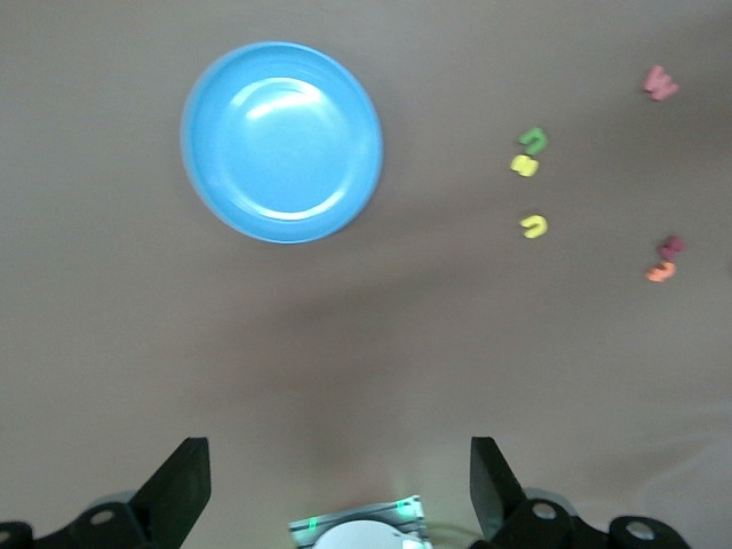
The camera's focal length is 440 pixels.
From the camera's point of view, is point 453,85 more than 22 centimeters away? yes
Is the blue plate at 283,142 out past 25 centimeters from the camera? yes
How far off is point 575,168 from whoever took this picture in centimeters? Answer in a sentence. The estimated depth of point 575,168 from the camera is 50.1 centimeters.
